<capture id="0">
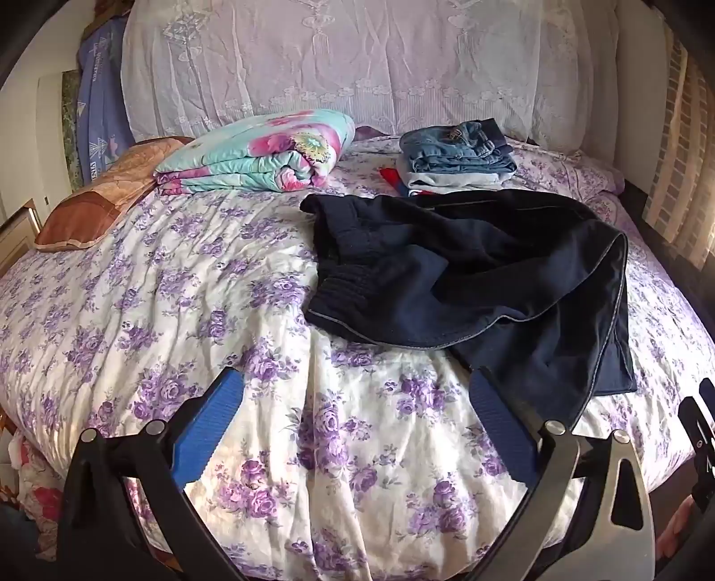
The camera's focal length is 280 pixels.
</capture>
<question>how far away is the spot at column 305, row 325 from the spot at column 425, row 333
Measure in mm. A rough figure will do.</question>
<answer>roughly 113mm</answer>
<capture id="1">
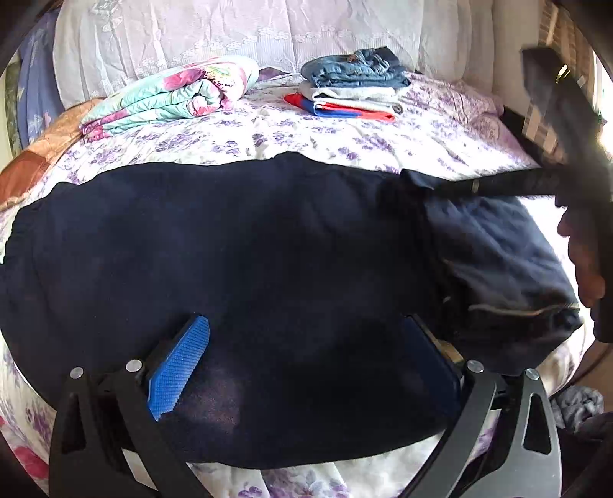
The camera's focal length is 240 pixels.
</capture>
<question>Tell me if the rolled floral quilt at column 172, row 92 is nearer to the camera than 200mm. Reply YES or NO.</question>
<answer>NO.</answer>
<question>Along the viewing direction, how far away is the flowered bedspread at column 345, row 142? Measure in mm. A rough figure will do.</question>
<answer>The camera is 321mm from the flowered bedspread at column 345, row 142.</answer>
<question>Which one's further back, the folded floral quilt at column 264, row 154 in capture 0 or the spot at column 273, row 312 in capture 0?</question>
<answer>The folded floral quilt at column 264, row 154 in capture 0 is the farther one.</answer>
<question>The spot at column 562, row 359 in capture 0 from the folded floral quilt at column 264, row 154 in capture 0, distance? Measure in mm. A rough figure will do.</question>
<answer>About 598mm, straight-line.</answer>
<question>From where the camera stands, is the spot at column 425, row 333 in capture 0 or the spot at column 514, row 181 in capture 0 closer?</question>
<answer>Should be the spot at column 425, row 333 in capture 0.</answer>
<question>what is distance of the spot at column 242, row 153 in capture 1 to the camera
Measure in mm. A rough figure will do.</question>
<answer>It's about 266mm away.</answer>
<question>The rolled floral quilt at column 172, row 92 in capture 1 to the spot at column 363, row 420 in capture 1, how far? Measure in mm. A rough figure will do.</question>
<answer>I get 593mm.</answer>
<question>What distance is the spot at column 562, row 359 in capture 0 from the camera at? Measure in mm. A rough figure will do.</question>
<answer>About 229mm.</answer>
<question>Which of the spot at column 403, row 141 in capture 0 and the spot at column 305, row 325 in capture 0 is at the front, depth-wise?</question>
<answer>I'd say the spot at column 305, row 325 in capture 0.</answer>
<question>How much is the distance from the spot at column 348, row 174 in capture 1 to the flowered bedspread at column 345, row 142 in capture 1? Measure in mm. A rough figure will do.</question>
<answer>Just about 147mm.</answer>
